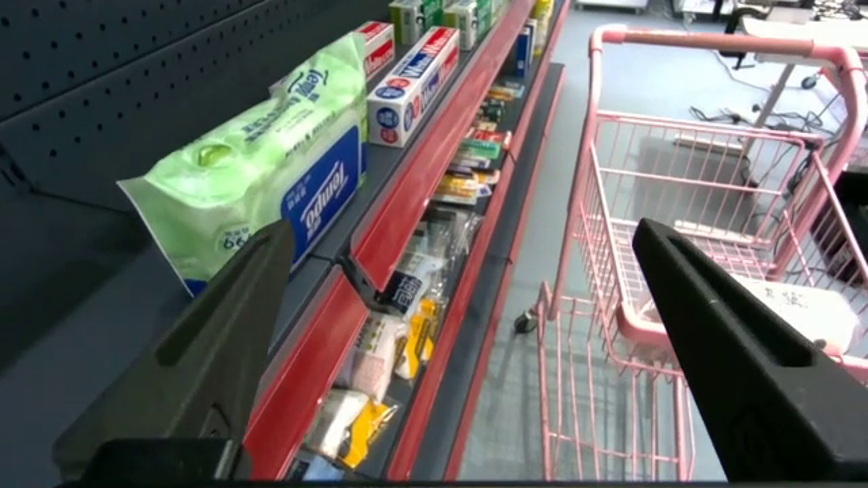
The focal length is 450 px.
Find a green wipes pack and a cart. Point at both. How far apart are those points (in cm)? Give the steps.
Green wipes pack: at (269, 170), depth ~ 23.5 cm
Cart: at (631, 419), depth ~ 117.6 cm
Difference across the image ~ 76.9 cm
Depth difference = 117.6 - 23.5 = 94.1 cm
Total distance = sqrt(difference across the image**2 + depth difference**2) = sqrt(76.9**2 + 94.1**2) = 121.5 cm
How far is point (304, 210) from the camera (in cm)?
27.4
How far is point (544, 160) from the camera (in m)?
1.94
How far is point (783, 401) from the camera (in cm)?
7.4
